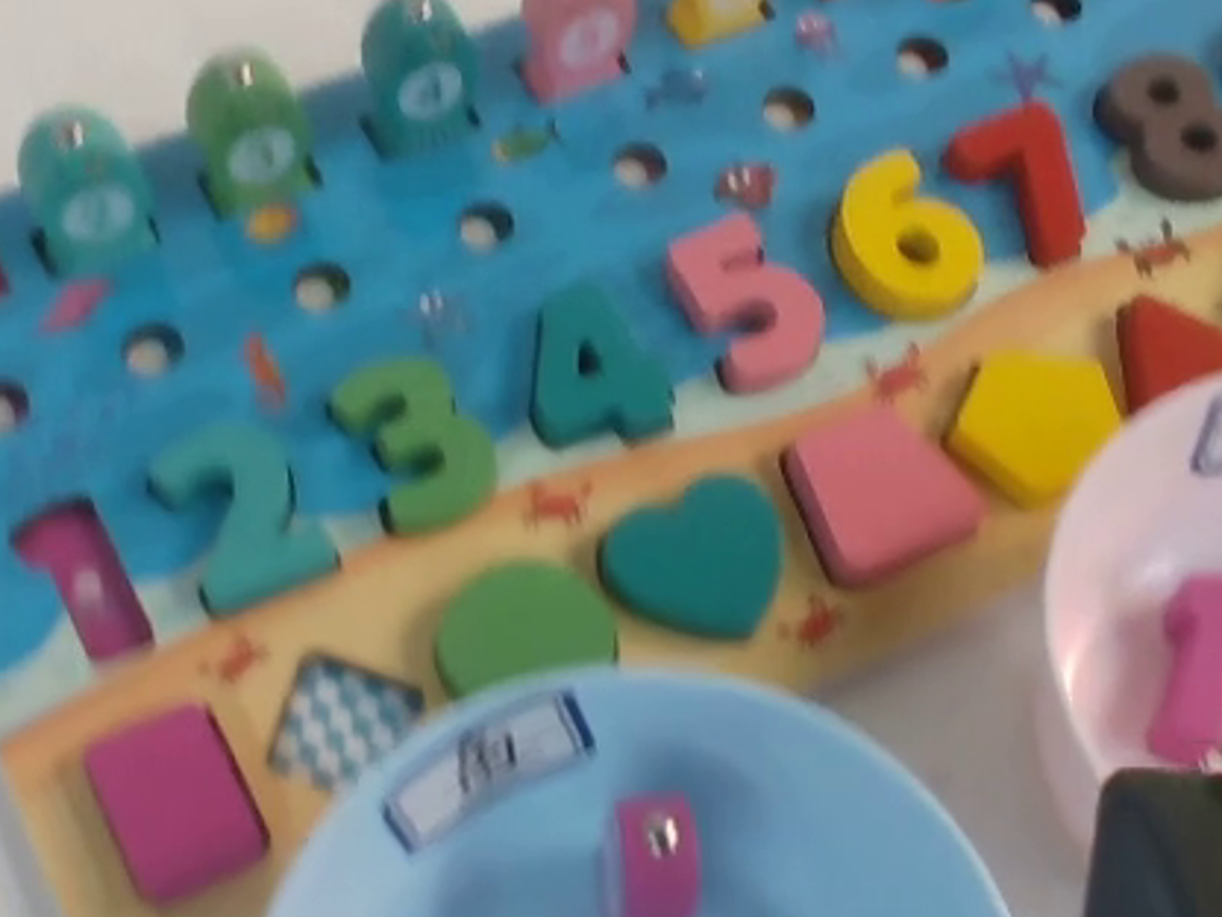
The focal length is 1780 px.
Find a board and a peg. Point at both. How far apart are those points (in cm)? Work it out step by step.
Board: at (668, 318), depth ≈ 37.8 cm
Peg: at (583, 1), depth ≈ 39.1 cm
Difference across the image ≈ 7.3 cm
Depth difference = 39.1 − 37.8 = 1.3 cm
Total distance = √(difference across the image² + depth difference²) = √(7.3² + 1.3²) = 7.4 cm
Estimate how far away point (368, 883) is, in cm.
29.0
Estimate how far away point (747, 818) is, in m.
0.30
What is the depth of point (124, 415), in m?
0.36
